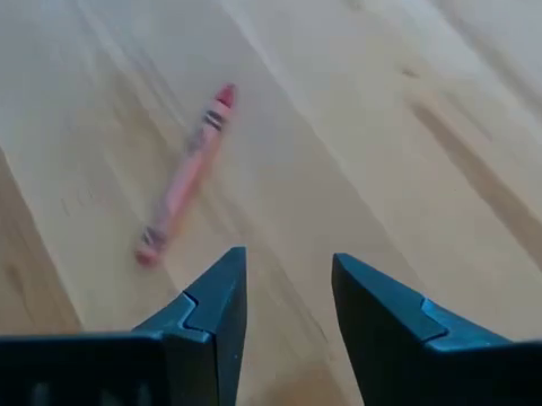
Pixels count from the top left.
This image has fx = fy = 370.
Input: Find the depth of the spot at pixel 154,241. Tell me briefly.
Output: Maybe 6.5 inches.
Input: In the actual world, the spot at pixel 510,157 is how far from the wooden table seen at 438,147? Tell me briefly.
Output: Estimated: 1.2 inches.
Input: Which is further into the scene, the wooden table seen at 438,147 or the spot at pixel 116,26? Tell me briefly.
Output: the spot at pixel 116,26
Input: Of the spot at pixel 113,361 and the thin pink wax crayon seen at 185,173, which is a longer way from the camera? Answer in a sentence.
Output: The thin pink wax crayon seen at 185,173 sits farther back.
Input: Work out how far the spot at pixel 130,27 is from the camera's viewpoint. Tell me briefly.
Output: Maybe 7.6 inches.
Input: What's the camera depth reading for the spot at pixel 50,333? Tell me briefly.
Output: Looks like 6.4 inches.
